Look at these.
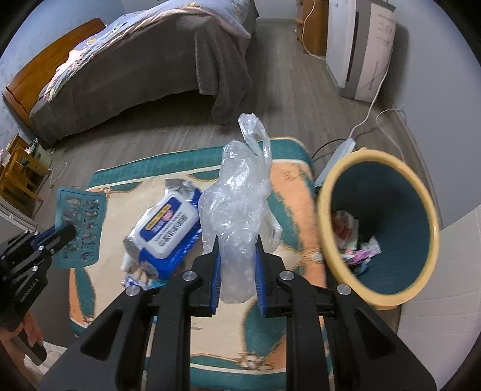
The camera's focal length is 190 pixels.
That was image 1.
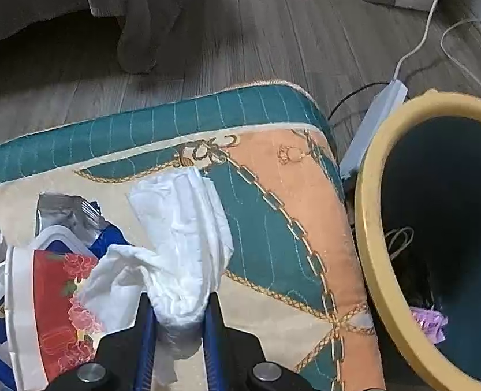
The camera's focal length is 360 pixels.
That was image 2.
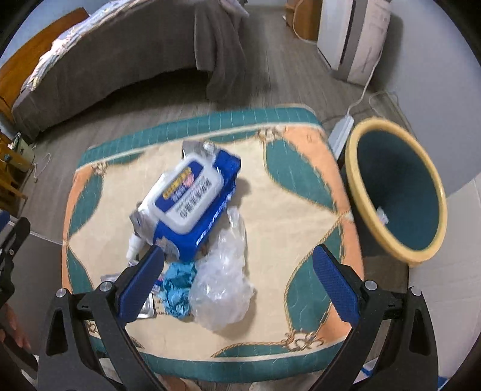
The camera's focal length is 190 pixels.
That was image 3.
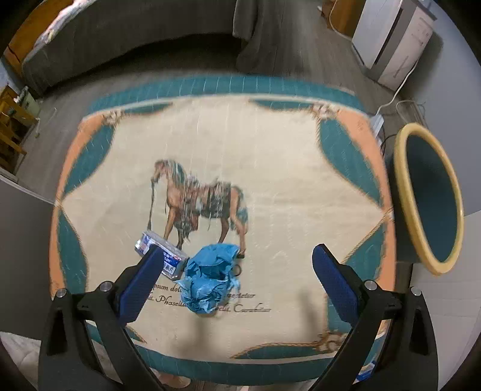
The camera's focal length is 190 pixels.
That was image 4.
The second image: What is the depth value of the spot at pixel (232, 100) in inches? 11.8 in
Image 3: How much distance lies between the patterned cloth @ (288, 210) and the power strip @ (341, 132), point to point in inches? 16.7 in
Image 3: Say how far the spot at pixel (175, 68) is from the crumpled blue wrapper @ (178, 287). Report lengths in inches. 28.3 in
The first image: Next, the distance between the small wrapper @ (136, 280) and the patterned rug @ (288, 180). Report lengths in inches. 11.8 in
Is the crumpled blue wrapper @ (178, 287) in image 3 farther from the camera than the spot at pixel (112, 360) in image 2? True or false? True
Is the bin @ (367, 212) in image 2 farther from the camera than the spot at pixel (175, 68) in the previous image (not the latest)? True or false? False
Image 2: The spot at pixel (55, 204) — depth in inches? 8.7 in
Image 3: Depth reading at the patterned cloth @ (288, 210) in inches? 9.0 in
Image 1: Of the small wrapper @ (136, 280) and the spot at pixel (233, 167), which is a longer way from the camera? The small wrapper @ (136, 280)
